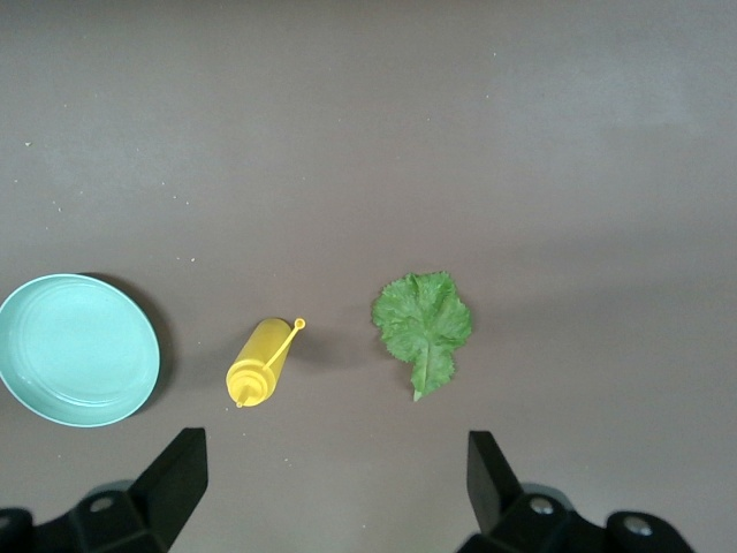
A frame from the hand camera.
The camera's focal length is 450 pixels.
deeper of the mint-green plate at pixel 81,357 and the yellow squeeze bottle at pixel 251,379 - the mint-green plate
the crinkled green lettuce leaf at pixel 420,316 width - 11cm
